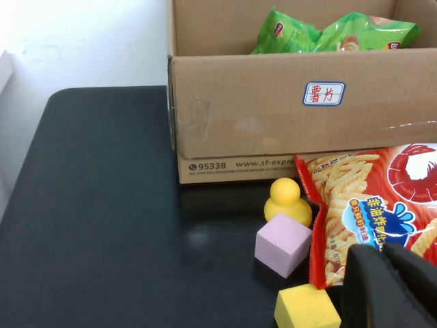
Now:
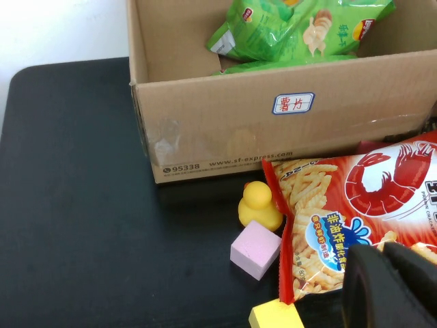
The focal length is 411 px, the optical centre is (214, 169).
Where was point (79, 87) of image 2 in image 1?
[112, 105]
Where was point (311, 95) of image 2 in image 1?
[341, 85]
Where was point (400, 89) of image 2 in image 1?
[431, 87]
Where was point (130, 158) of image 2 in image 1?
[156, 162]
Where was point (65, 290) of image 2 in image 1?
[76, 273]
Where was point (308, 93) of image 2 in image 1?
[339, 83]
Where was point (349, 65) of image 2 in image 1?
[381, 54]
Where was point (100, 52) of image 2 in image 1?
[135, 79]
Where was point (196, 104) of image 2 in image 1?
[228, 84]
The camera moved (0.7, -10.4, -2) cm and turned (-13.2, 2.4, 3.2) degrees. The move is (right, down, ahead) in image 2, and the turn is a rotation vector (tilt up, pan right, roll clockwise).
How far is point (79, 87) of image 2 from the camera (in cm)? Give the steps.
In image 1: (112, 105)
Lens distortion: small
With the camera's turn undone = (112, 105) rotated by (13.2, -2.4, -3.2) degrees = (80, 8)
Parallax in y = 8 - 87 = -79 px
Pixels from centre = 8 - 169 = -161 px
Depth = (focal length * move down - pixels from centre * move ahead) / parallax = (411 * (-10.4) - (-161) * (-2)) / (-79) = (-4274.4 - 322) / (-79) = -4596.4 / (-79) = 58.2 cm
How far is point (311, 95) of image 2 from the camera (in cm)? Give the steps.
In image 1: (341, 85)
Lens distortion: small
With the camera's turn undone = (341, 85) rotated by (13.2, -2.4, -3.2) degrees = (324, -26)
Parallax in y = -26 - 95 = -121 px
Pixels from centre = -26 - 169 = -195 px
Depth = (focal length * move down - pixels from centre * move ahead) / parallax = (411 * (-10.4) - (-195) * (-2)) / (-121) = (-4274.4 - 390) / (-121) = -4664.4 / (-121) = 38.5 cm
